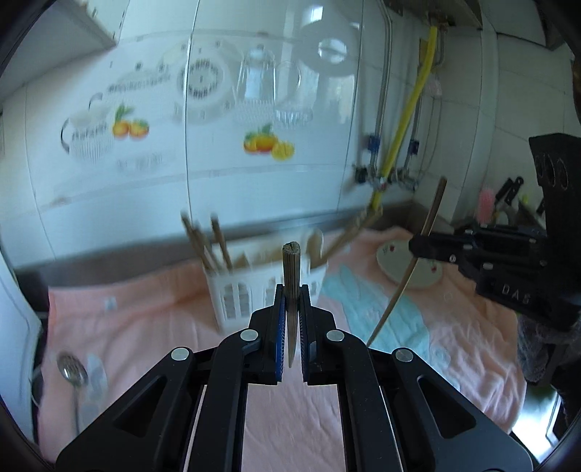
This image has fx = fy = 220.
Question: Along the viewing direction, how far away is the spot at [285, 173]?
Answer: Approximately 16.6 in

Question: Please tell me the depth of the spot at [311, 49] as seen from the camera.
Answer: Approximately 12.0 in

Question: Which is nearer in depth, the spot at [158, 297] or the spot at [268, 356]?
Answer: The spot at [268, 356]

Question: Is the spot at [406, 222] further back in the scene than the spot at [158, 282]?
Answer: Yep

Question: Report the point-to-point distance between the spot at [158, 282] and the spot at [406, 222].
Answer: Approximately 27.7 in

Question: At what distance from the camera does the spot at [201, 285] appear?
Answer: Approximately 15.7 in

